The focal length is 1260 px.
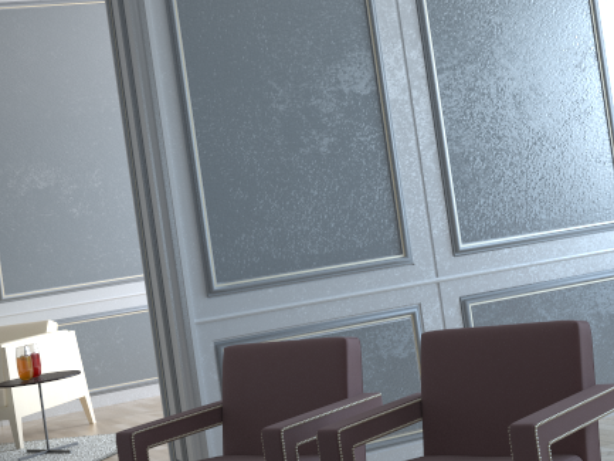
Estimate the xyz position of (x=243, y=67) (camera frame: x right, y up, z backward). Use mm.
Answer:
(-230, 590, -4538)

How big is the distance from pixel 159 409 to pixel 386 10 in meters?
3.45

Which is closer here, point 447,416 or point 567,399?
point 567,399

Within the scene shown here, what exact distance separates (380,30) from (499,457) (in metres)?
2.20

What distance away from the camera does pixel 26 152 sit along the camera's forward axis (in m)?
7.85

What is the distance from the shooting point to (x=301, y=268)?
15.0 feet

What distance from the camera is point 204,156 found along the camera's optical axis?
4.46m

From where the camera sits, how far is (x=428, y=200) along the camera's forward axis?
480cm

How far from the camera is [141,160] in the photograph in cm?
447

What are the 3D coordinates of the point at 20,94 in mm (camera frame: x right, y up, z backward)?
(-1781, 849, -7858)

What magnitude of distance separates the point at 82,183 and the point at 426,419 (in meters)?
5.15

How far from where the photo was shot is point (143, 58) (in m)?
4.41

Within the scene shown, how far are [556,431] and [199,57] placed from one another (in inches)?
89.2

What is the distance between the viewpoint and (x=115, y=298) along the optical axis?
801 cm

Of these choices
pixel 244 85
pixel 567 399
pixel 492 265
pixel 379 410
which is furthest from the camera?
pixel 492 265

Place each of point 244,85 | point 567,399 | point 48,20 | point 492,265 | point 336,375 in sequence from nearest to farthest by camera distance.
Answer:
point 567,399, point 336,375, point 244,85, point 492,265, point 48,20

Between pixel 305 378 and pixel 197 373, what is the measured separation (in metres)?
1.01

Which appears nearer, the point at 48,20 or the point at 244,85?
the point at 244,85

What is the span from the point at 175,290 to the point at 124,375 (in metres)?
3.74

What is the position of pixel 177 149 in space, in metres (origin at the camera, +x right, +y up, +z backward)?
(-0.45, 0.28, -4.42)

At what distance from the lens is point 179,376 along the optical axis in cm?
443

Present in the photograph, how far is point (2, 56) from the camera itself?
7.83 metres
